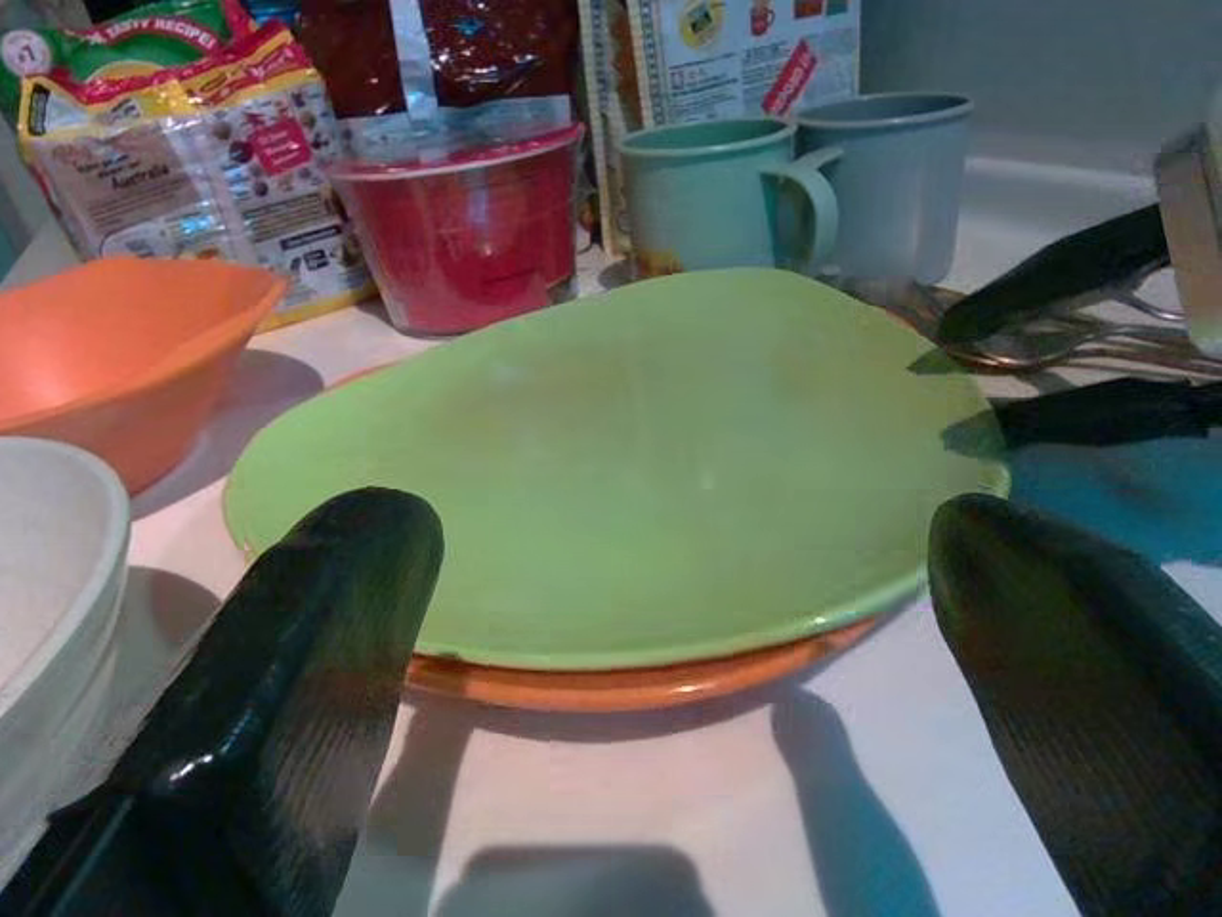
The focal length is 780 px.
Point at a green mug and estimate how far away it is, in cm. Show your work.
Pixel: (718, 191)
Endpoints: (626, 199), (832, 194)
Apparent span = √((832 − 626)² + (199 − 194)²) = 206 px
Actual span ≈ 9.1 cm
Distance = focal length × actual span / apparent span = 780 × 9.1 / 206 = 34.5 cm
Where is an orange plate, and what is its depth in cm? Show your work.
Pixel: (669, 686)
Endpoints: (429, 691), (823, 658)
Apparent span = √((823 − 429)² + (691 − 658)²) = 395 px
Actual span ≈ 7.6 cm
Distance = focal length × actual span / apparent span = 780 × 7.6 / 395 = 15.0 cm
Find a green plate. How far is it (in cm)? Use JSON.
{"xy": [562, 425], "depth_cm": 25.7}
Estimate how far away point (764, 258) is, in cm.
34.2
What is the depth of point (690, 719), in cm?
16.0
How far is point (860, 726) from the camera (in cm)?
15.3
